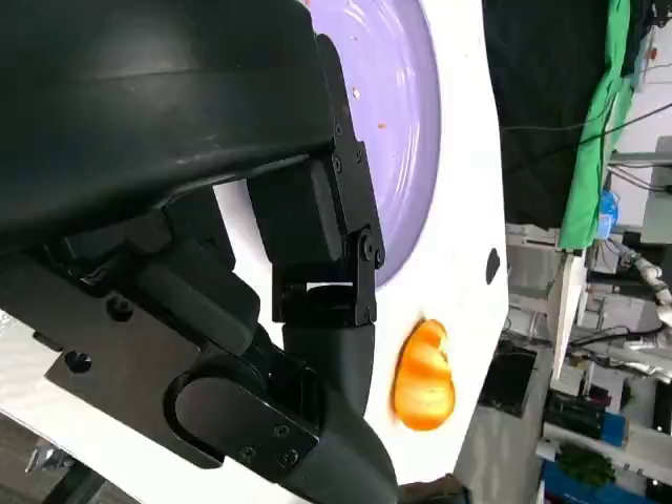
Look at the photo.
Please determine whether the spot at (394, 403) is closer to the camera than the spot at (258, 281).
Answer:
no
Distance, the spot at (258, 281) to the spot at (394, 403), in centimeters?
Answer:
25.5 cm
